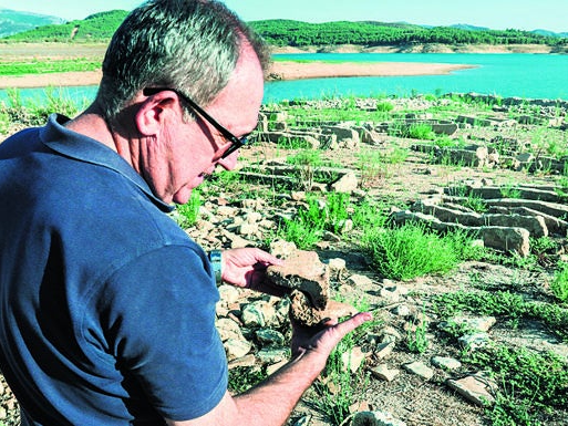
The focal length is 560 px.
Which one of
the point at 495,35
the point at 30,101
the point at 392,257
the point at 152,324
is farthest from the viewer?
the point at 495,35

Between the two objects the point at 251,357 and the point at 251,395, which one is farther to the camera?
the point at 251,357

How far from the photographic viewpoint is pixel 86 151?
4.48 feet

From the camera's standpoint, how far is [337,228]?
542 cm

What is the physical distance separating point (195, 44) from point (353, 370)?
234 cm

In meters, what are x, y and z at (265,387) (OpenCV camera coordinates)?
(-0.06, 0.54, 1.75)

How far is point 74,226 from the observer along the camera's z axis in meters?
1.24

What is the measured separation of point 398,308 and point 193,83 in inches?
113

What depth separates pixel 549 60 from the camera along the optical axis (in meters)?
56.3

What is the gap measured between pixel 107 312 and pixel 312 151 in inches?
271

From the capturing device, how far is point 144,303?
1.23 m

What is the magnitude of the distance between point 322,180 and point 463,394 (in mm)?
4306

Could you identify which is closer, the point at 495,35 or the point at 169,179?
the point at 169,179

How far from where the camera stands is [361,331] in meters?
3.60

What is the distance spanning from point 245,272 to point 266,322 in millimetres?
1217

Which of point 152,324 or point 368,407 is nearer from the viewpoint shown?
point 152,324

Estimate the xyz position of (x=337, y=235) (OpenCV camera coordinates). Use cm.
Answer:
(51, 21, 542)

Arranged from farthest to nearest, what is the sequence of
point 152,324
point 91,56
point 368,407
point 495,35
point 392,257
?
1. point 495,35
2. point 91,56
3. point 392,257
4. point 368,407
5. point 152,324

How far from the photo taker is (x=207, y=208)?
6205 millimetres

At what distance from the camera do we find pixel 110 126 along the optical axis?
4.98 feet

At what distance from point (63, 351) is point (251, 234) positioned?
4029 mm

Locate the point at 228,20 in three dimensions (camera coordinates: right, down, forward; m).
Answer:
(-0.15, -0.52, 1.51)

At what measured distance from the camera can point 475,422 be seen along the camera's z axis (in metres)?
2.82
